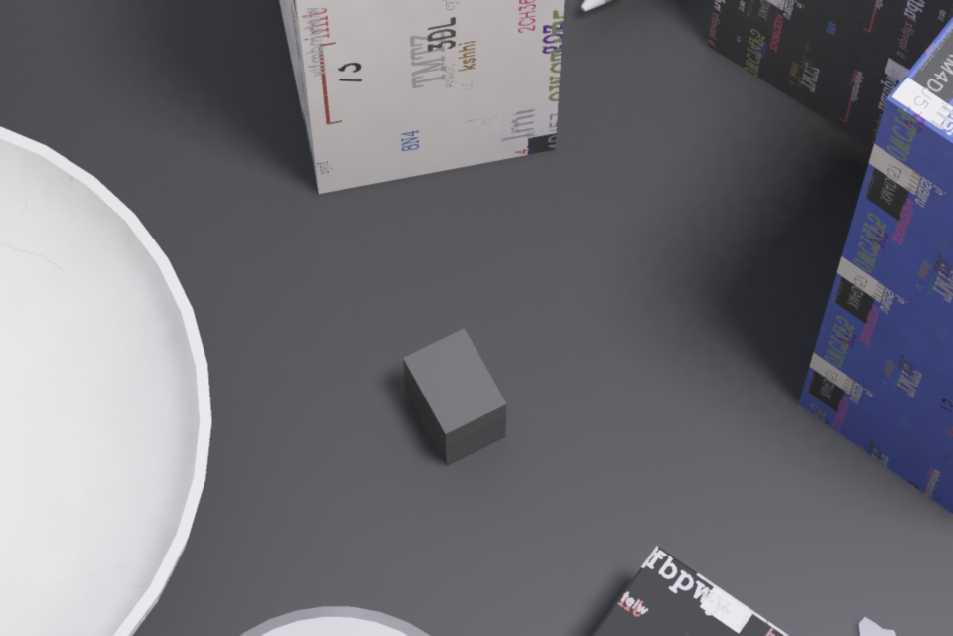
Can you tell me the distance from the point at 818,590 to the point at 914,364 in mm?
86

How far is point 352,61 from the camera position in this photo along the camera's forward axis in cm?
79.3

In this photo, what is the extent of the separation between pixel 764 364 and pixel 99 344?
0.18 m

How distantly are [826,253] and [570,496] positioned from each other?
103 millimetres

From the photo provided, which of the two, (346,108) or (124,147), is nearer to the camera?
(346,108)

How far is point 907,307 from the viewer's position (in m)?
0.74

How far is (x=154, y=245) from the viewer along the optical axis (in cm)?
80.4

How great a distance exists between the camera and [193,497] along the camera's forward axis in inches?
30.61

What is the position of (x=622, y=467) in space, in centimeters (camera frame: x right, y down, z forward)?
(4.0, 4.1, 83.6)

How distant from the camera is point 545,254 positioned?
0.86 m

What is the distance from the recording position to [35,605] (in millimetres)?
813

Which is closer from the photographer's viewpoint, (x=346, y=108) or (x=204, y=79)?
(x=346, y=108)

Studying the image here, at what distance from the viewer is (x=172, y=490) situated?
0.80m

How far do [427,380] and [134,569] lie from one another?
9.3 centimetres

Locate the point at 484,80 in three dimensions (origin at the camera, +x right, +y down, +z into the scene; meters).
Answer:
(0.002, -0.064, 0.820)

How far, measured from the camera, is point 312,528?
829 mm

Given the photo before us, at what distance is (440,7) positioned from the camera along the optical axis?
0.78 m

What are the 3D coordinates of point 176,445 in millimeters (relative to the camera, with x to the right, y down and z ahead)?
(-80, 34, 807)

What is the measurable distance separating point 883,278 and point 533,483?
13.8 centimetres

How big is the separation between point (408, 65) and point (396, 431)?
4.15 inches
